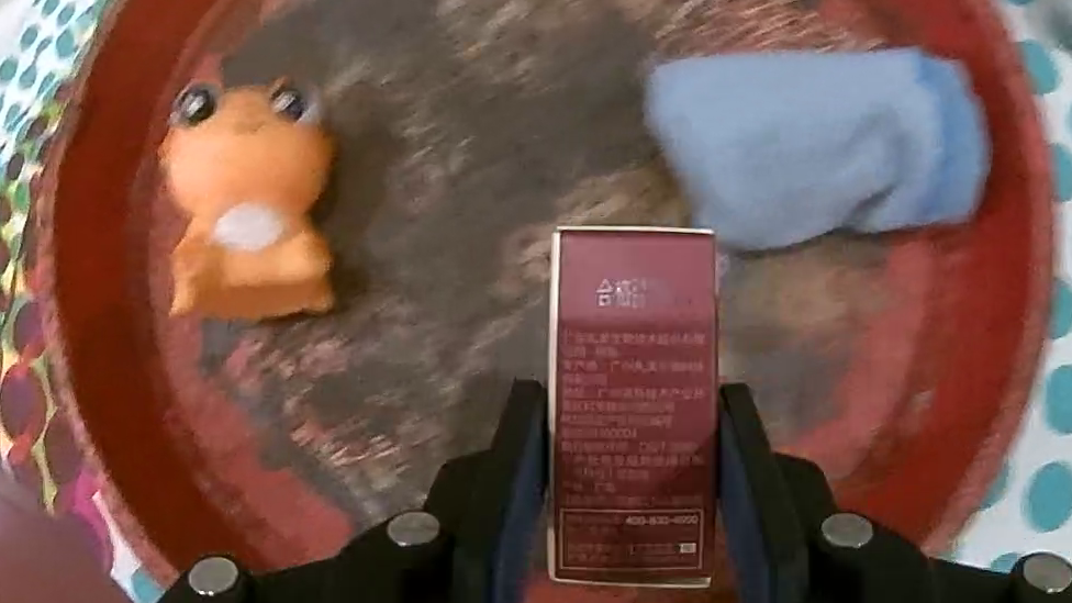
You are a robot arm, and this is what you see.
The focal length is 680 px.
A vertical line starts at the photo's centre and slides sideways. To cross the orange toy before reaching a side edge, which way should it slide, left or right? left
Suppose someone pokes the orange toy so it slides right in the picture; does it go toward the centre or away from the centre of the frame? toward the centre
